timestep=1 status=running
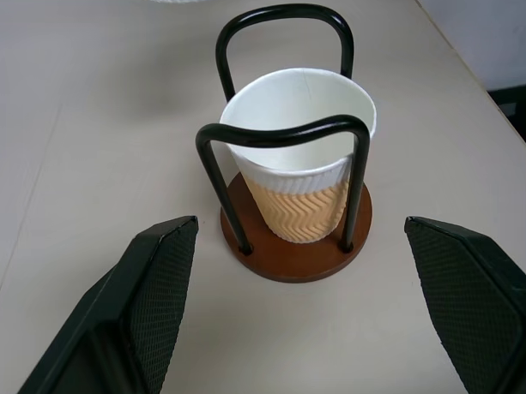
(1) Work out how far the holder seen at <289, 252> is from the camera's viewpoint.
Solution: 20.8 centimeters
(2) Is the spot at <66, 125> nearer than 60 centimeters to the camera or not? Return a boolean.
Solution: true
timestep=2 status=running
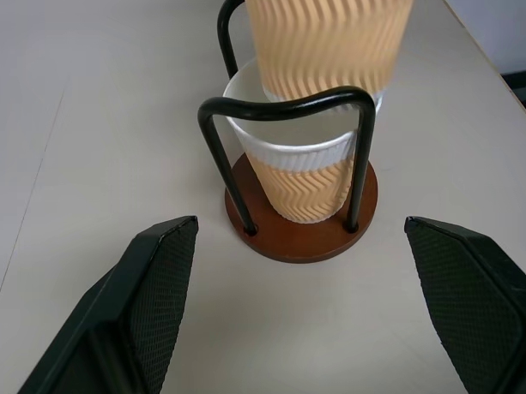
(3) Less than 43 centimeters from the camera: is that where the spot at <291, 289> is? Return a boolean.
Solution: true
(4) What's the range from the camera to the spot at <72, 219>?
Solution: 25.8 centimeters
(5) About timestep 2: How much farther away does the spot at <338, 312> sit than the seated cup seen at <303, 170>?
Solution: 4.2 centimeters
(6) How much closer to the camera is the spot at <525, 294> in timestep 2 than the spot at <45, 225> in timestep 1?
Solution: 20.3 centimeters
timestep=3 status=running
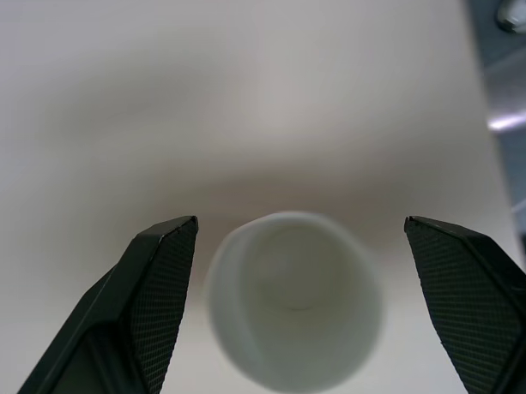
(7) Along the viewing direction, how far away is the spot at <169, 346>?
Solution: 7.7 centimeters
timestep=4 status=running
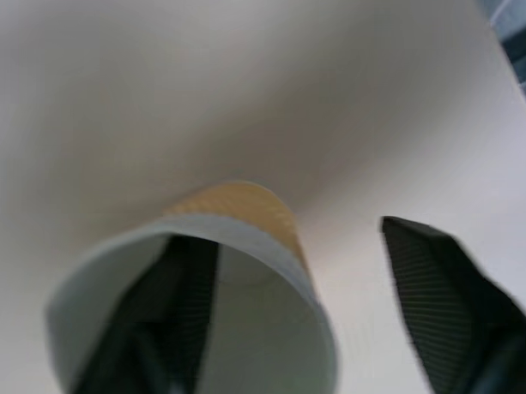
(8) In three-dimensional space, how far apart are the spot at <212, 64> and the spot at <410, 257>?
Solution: 10.6 centimeters
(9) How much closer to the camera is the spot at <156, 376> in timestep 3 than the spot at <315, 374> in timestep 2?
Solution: 10.9 centimeters
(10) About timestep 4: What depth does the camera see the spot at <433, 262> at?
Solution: 7.1 centimeters
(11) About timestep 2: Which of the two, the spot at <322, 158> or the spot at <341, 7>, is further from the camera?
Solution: the spot at <322, 158>
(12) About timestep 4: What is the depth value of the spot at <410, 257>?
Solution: 8.2 centimeters
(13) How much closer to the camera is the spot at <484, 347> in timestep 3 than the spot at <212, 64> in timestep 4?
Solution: 7.3 centimeters
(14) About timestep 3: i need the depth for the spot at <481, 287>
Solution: 6.7 centimeters
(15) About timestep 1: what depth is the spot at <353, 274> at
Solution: 20.9 centimeters
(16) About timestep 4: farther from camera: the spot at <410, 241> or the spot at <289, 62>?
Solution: the spot at <289, 62>
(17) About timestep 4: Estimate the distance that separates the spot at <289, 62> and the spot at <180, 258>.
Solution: 10.1 centimeters
